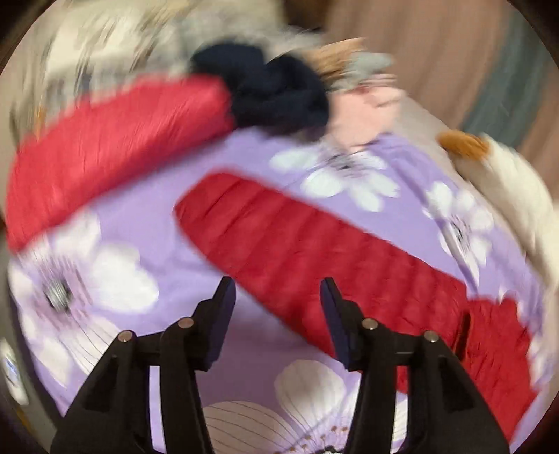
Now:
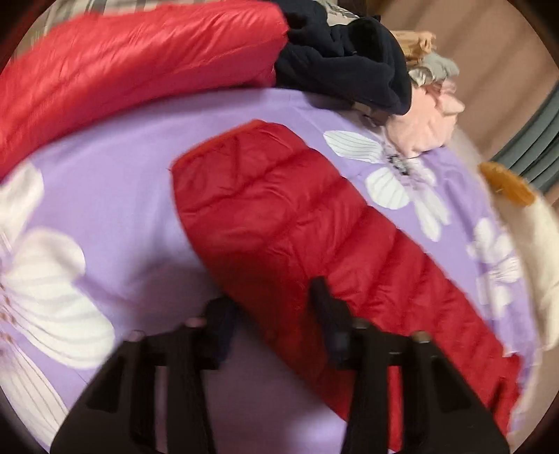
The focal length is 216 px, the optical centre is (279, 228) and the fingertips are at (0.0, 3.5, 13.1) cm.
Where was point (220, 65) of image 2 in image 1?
[190, 136]
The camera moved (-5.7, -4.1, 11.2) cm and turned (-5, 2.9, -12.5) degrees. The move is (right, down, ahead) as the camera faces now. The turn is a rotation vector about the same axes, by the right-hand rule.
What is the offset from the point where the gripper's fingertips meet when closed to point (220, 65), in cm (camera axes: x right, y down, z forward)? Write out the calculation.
Match in image 1: (190, 136)
Lens distortion: too large to triangulate
Depth by eye ≈ 14.2 cm
Right of the camera ≈ -5.2 cm
Down from the camera ≈ -14.2 cm
Offset = (right, down, depth) − fingertips = (-5.2, -14.2, 14.2) − (0.0, 3.5, 13.1) = (-5.2, -17.7, 1.1) cm
Between the fingers? no
